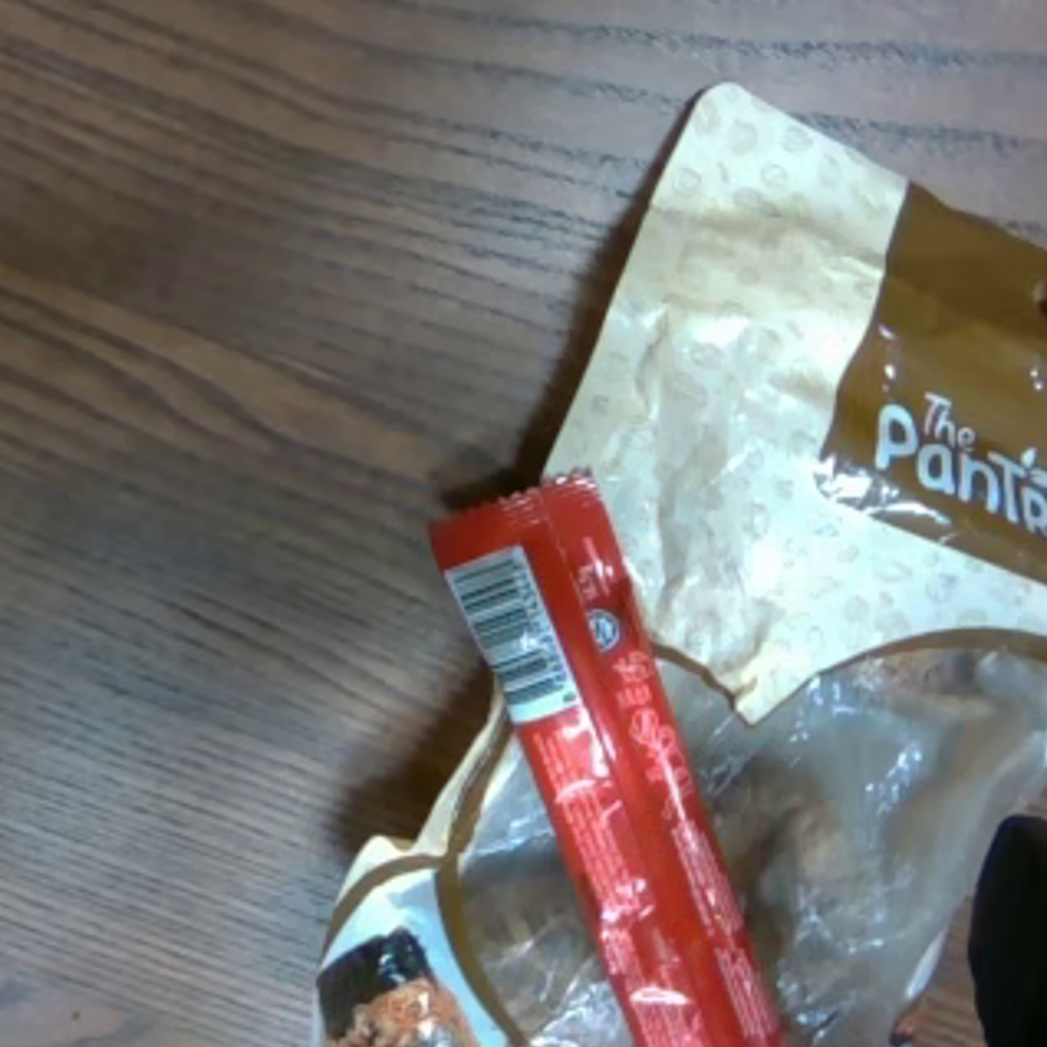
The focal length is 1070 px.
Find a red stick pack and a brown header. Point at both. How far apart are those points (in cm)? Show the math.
Red stick pack: pixel (528, 551), depth ≈ 20.2 cm
Brown header: pixel (1019, 386), depth ≈ 19.4 cm
Difference in the image plane ≈ 9.4 cm
Depth difference = 20.2 − 19.4 = 0.8 cm
Straight-line distance = √(difference in the image plane² + depth difference²) = √(9.4² + 0.8²) = 9.4 cm
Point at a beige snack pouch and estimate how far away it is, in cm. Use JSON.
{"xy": [966, 479], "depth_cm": 19.2}
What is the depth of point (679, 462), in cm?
19.9
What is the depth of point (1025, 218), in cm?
20.2
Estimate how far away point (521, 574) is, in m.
0.202
